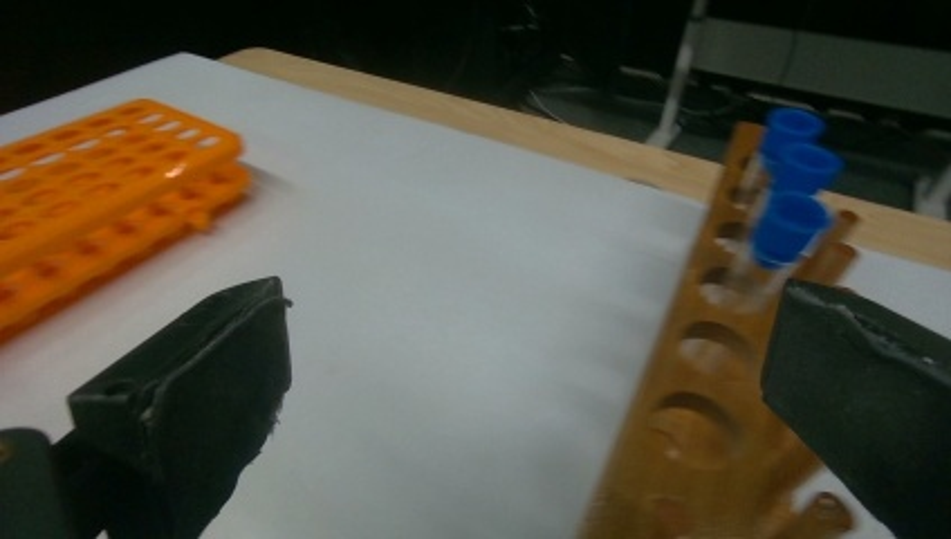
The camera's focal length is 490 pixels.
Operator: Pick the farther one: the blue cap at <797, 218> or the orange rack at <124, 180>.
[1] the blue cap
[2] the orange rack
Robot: 2
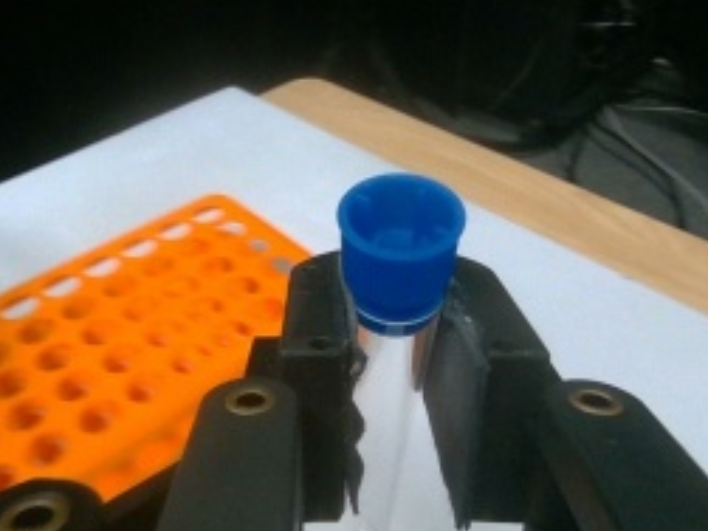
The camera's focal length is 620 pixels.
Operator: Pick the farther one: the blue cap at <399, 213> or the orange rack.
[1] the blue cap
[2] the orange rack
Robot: 2
